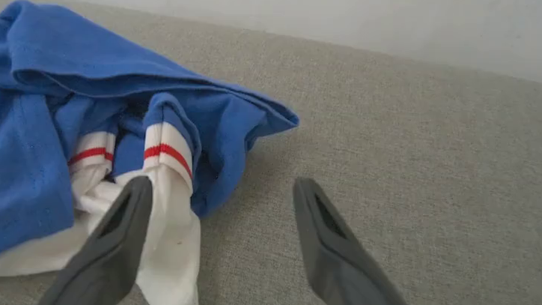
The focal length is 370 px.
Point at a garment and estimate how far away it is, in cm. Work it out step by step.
Position in the image: (47, 109)
Endpoints: (18, 274), (122, 38)
Apparent span = sqrt((122 - 18)**2 + (274 - 38)**2) = 258 px
Physical span ~ 14.9 cm
Distance = focal length * physical span / apparent span = 370 * 14.9 / 258 = 21.4 cm
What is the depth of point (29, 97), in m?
0.204
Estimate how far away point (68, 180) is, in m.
0.195
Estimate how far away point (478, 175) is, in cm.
27.4
